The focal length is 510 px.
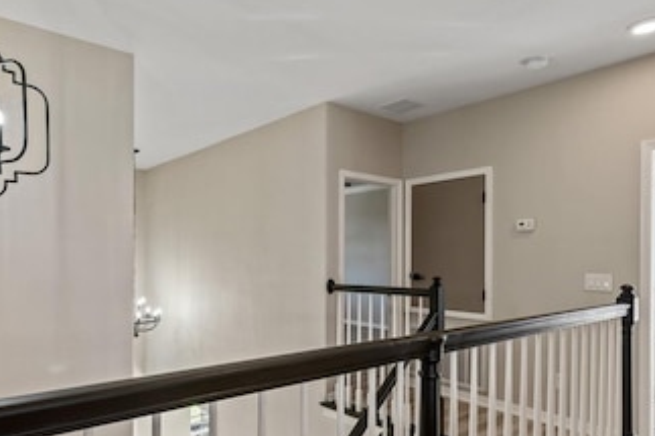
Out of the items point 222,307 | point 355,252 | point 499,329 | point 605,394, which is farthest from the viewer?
point 355,252

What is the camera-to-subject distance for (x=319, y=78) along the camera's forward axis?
12.5 feet

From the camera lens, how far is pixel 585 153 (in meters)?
3.96

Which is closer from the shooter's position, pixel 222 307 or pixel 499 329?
pixel 499 329

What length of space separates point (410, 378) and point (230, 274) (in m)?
2.84

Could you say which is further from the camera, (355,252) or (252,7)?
(355,252)

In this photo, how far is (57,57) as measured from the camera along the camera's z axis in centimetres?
292

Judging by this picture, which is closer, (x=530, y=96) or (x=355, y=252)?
(x=530, y=96)

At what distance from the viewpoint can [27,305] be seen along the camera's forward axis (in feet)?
8.74

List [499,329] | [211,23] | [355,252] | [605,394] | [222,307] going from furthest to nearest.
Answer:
[355,252]
[222,307]
[211,23]
[605,394]
[499,329]

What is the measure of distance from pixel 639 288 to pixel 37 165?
3901mm

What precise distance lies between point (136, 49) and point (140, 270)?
4.26 metres

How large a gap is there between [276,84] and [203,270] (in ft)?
8.36

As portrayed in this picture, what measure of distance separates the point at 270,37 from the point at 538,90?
7.39 feet

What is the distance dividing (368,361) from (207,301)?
180 inches

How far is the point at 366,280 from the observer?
6.06m

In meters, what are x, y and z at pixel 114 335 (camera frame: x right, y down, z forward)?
(-1.36, 0.75, 3.00)

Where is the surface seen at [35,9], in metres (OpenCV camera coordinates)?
(-1.59, -1.12, 2.66)

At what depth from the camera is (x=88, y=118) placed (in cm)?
302

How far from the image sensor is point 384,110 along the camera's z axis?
4.71 metres

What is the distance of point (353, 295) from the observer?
4.24 m

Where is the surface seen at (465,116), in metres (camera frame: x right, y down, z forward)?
(1.15, -0.86, 4.66)

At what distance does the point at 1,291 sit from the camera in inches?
101
